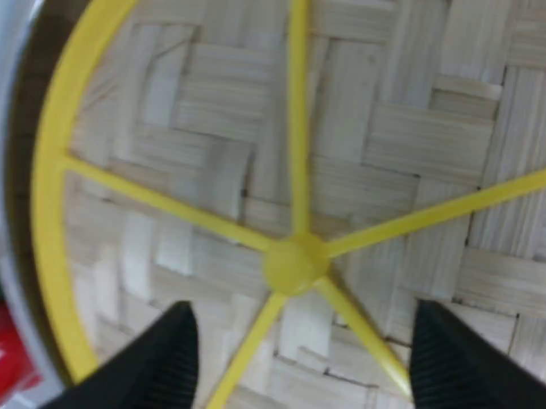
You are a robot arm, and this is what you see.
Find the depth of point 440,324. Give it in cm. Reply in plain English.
It's 10.0 cm away.

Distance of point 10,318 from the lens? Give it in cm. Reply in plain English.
Its depth is about 22.3 cm.

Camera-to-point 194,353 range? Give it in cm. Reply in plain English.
That's 11.2 cm.

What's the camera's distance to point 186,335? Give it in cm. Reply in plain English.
Depth: 10.5 cm.

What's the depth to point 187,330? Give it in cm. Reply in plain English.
Roughly 10.6 cm from the viewpoint.

